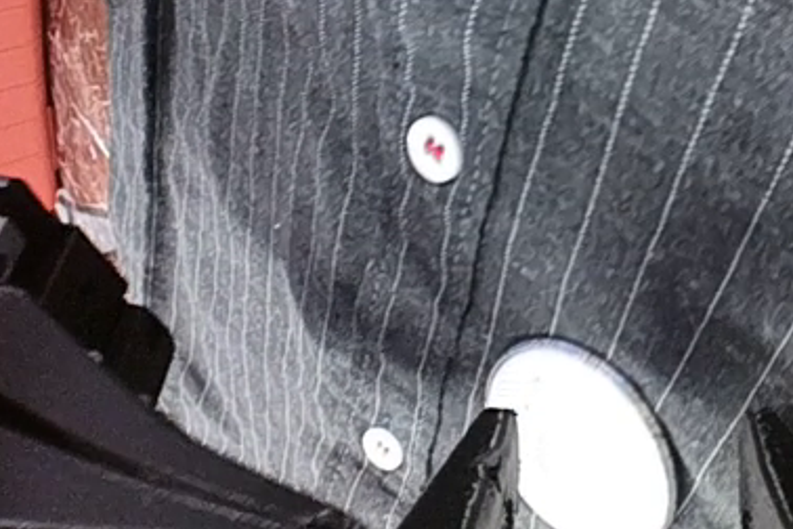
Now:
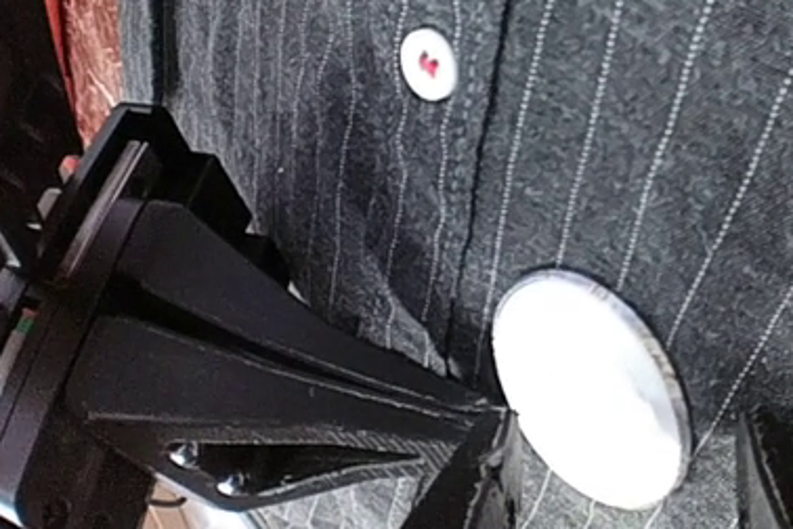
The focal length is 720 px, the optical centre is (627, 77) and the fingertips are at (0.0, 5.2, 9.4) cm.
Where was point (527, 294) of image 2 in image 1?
[521, 359]
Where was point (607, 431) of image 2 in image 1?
[598, 482]
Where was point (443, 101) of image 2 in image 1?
[447, 184]
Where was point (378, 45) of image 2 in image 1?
[385, 126]
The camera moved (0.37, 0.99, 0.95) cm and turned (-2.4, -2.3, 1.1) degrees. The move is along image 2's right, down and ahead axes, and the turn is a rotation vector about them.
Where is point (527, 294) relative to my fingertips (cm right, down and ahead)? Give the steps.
Same point in image 1: (521, 359)
Lens distortion: too large to triangulate
Depth by eye: about 10.9 cm
Right of the camera = (x - centre x) * depth / focal length = (527 - 627) * 10.9 / 720 = -1.5 cm
Down from the camera = (y - centre y) * depth / focal length = (294 - 77) * 10.9 / 720 = 3.3 cm
Offset = (right, down, depth) - fingertips = (-1.5, 3.3, 10.9) - (0.0, 5.2, 9.4) = (-1.5, -1.9, 1.5) cm
Between the fingers? no
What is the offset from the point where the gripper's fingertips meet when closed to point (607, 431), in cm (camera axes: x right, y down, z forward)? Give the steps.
Same point in image 1: (598, 482)
Lens distortion: too large to triangulate
Depth by eye: about 10.4 cm
Right of the camera: about -0.3 cm
Down from the camera: about 5.6 cm
Offset = (right, down, depth) - fingertips = (-0.3, 5.6, 10.4) - (0.0, 5.2, 9.4) = (-0.3, 0.4, 1.0) cm
Between the fingers? maybe
